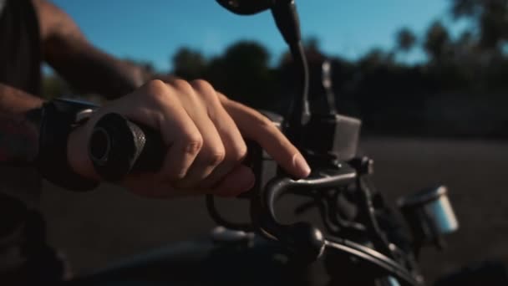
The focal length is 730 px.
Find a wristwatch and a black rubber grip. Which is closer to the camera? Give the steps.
Wristwatch: pixel (58, 140), depth ≈ 58.1 cm
Black rubber grip: pixel (124, 148), depth ≈ 50.9 cm
Compare the depths: 50.9 < 58.1
Closer: black rubber grip
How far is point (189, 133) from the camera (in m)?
0.538
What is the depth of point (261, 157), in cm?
60.2
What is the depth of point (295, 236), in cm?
52.9
